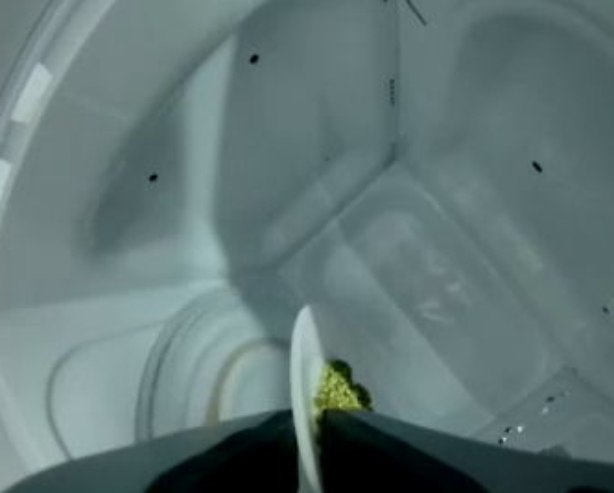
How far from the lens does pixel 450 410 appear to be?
0.254m

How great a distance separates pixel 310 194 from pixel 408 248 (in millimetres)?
117

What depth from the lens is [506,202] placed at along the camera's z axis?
0.536 feet

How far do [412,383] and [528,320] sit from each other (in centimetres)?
13.7

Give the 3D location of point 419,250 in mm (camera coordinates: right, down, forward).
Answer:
(109, 2, 260)

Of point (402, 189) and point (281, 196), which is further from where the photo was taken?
point (402, 189)

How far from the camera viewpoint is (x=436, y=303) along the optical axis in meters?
0.260

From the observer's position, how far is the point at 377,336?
0.276 metres

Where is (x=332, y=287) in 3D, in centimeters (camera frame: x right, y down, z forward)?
(2.7, 4.2, 28.4)

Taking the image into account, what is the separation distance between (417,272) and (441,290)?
3.1cm

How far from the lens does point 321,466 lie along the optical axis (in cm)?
8.5

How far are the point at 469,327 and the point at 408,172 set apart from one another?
0.166 m

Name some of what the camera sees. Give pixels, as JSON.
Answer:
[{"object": "turntable", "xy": [187, 360]}]

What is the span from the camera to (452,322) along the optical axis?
25.6 cm

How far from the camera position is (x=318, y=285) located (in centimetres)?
28.6

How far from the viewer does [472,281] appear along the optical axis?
0.245 metres

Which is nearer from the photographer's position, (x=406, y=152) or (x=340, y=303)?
(x=406, y=152)
